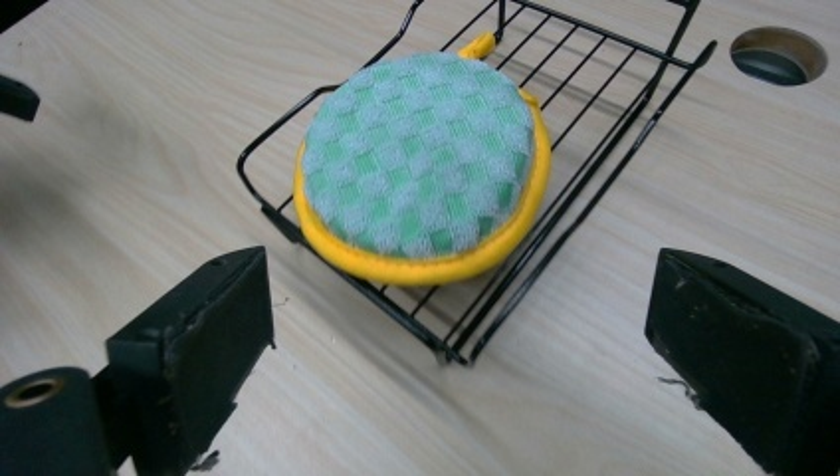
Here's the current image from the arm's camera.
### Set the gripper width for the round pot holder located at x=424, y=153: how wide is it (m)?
Approx. 0.117 meters

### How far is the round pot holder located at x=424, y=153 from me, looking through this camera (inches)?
Approx. 7.0 inches

